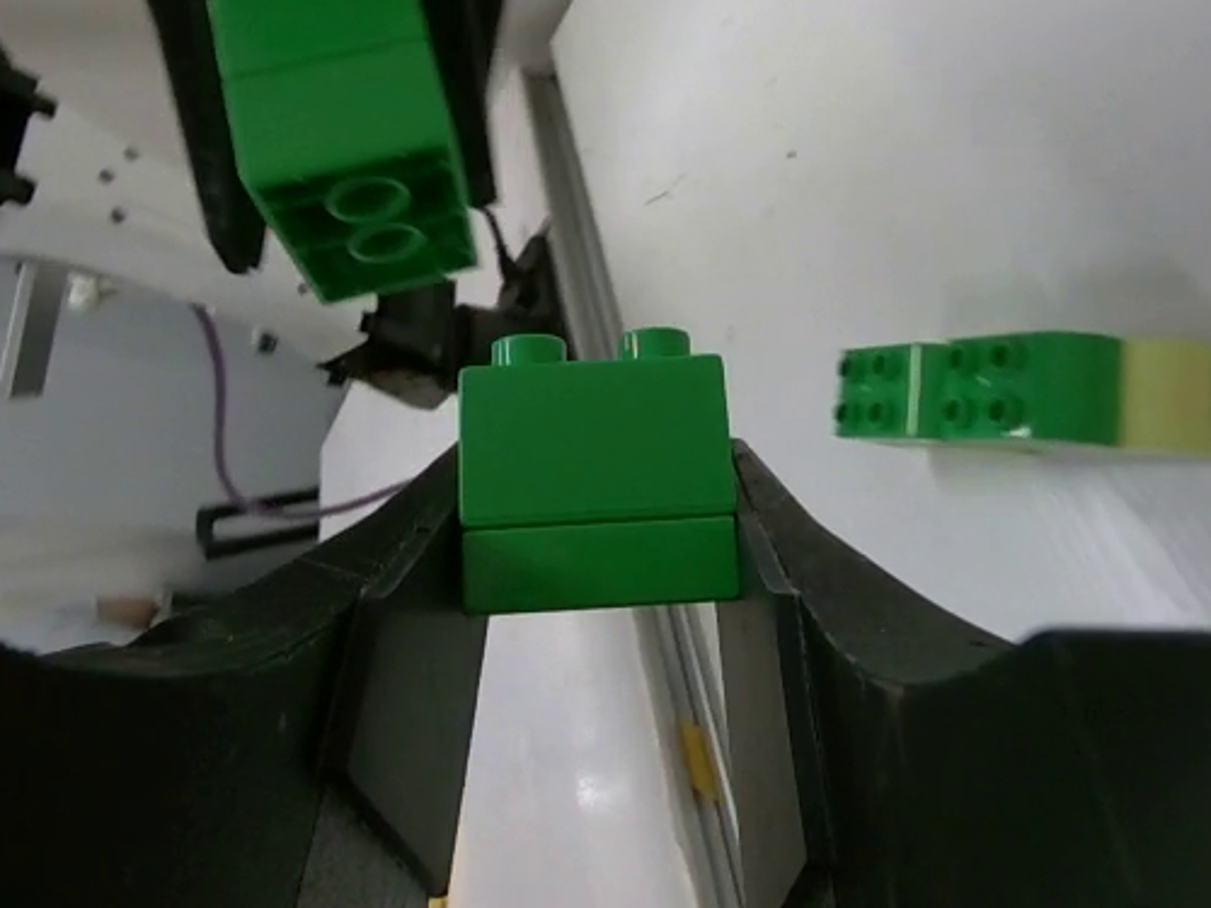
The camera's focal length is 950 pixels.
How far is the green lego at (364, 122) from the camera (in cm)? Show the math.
Real size ≈ 3.2 cm
Edges: (237, 151), (445, 105)
Size in the image = √((445 − 237)² + (151 − 105)²) = 213 px
Distance = focal length × real size / size in the image = 950 × 3.2 / 213 = 14.3 cm
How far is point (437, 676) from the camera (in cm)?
10.0
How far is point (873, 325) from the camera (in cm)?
39.8
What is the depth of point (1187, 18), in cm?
30.1
